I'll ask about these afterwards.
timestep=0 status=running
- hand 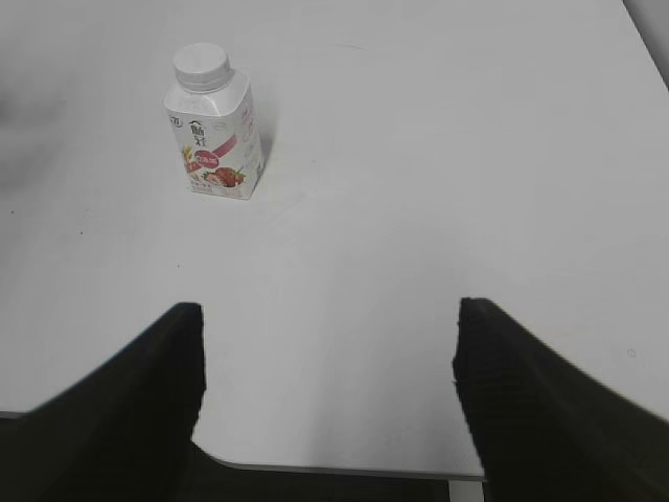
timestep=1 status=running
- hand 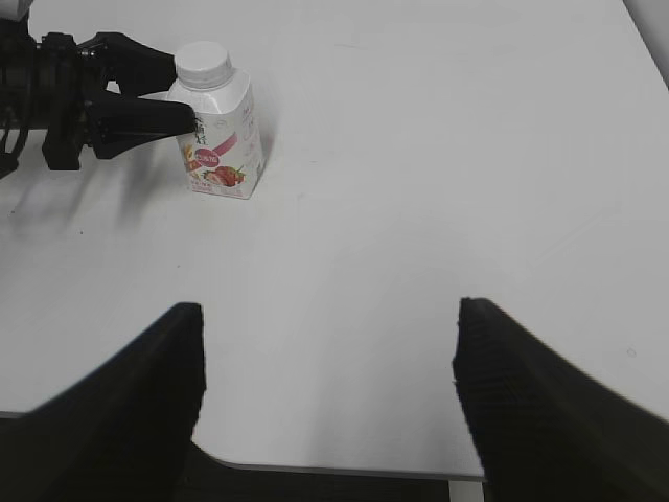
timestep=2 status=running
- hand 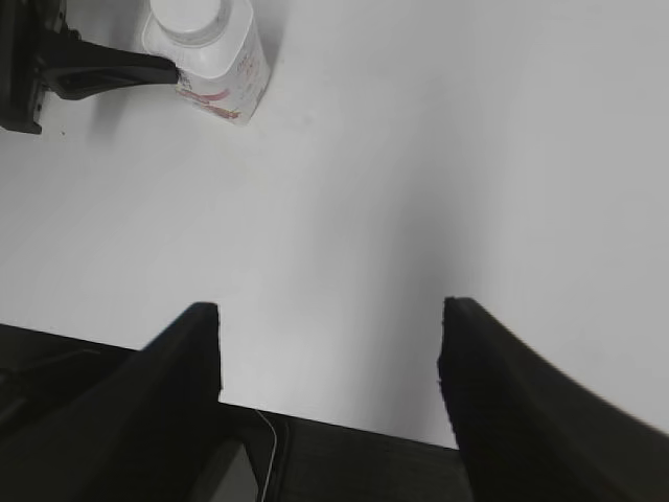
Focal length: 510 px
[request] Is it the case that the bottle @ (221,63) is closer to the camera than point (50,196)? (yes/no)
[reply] Yes.
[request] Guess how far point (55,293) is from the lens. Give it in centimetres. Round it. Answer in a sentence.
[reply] The camera's distance to point (55,293) comes out to 39 cm.
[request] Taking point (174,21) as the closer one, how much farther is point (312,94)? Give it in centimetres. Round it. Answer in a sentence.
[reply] In this image, point (312,94) is behind point (174,21) by roughly 12 cm.
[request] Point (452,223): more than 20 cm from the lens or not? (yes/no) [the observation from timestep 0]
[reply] Yes.
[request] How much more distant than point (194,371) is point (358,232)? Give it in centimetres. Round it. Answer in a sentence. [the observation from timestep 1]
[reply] How much farther point (358,232) is than point (194,371) from the camera: 31 cm.
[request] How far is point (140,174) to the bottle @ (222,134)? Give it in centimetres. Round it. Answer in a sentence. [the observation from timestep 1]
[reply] Measured point to point, point (140,174) and the bottle @ (222,134) are 13 cm apart.
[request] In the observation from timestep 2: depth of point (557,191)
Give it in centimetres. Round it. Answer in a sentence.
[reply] Point (557,191) lies at roughly 39 cm from the camera.
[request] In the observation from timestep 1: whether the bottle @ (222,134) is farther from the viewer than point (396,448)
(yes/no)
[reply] Yes.
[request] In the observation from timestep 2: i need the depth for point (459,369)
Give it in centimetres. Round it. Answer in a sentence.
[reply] The camera sees point (459,369) at a depth of 11 cm.
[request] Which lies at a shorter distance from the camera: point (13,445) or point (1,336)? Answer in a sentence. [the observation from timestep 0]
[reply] Of point (1,336) and point (13,445), the one nearer the lens is point (13,445).
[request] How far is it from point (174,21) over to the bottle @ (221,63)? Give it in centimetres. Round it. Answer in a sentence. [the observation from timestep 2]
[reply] The Euclidean distance from point (174,21) to the bottle @ (221,63) measures 3 cm.
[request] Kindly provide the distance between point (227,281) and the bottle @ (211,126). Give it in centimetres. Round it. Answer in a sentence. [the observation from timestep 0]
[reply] From point (227,281) to the bottle @ (211,126) it is 12 cm.
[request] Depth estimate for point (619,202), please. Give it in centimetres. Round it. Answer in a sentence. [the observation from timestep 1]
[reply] The photo places point (619,202) at a depth of 44 cm.
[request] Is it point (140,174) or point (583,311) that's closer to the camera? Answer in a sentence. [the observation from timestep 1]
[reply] Of point (140,174) and point (583,311), the camera is closer to point (583,311).
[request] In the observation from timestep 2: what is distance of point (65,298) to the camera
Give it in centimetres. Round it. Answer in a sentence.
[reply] Looking through the camera, point (65,298) is about 39 cm away.
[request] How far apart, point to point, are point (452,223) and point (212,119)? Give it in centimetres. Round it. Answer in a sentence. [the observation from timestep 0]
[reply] From point (452,223) to point (212,119) it is 21 cm.
